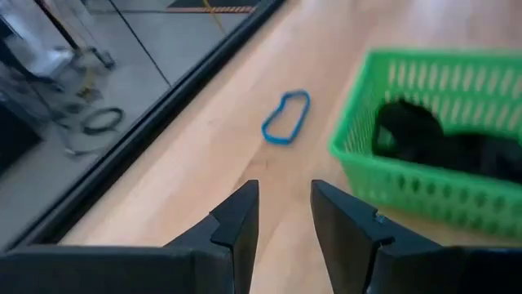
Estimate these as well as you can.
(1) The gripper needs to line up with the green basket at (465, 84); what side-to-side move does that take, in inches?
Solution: right by 5.1 in
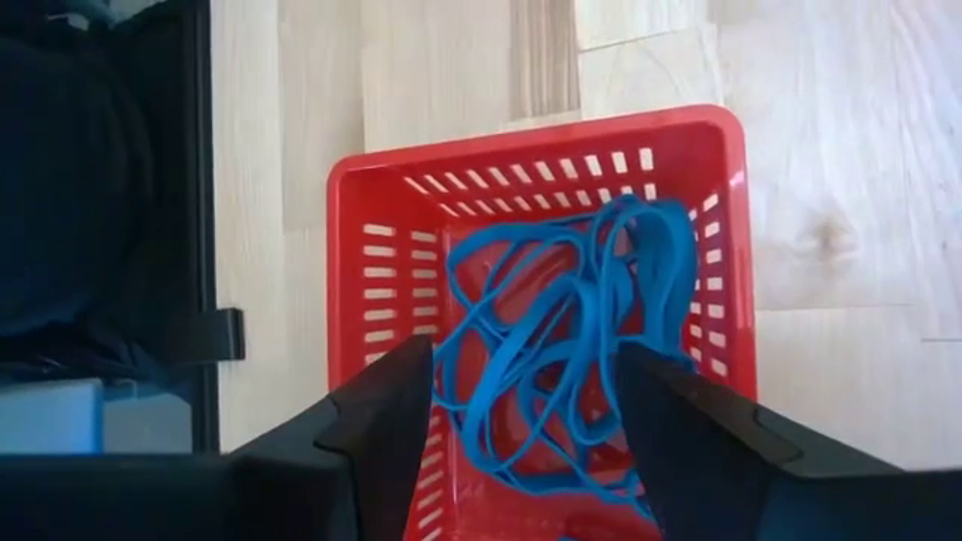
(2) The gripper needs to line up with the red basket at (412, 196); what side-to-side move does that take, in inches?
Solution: left by 1.3 in
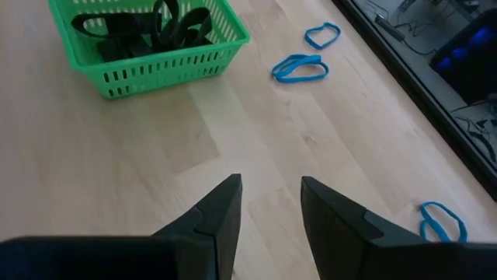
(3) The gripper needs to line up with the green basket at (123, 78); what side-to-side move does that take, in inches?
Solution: left by 4.6 in
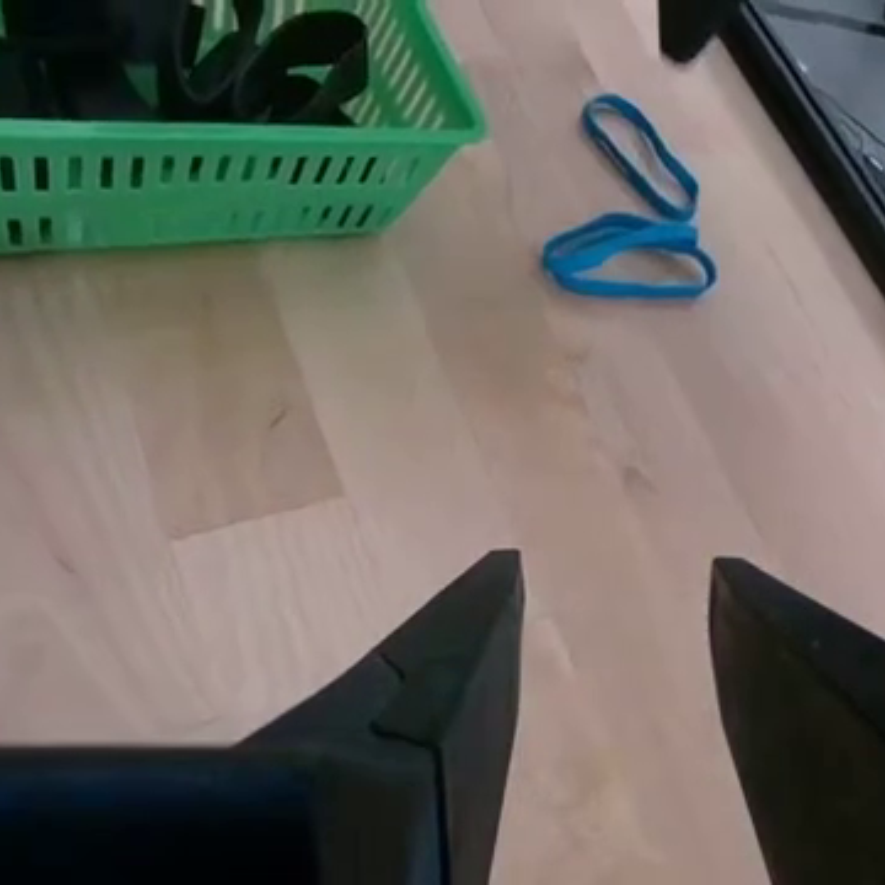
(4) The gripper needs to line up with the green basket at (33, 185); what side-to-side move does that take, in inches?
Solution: left by 5.3 in
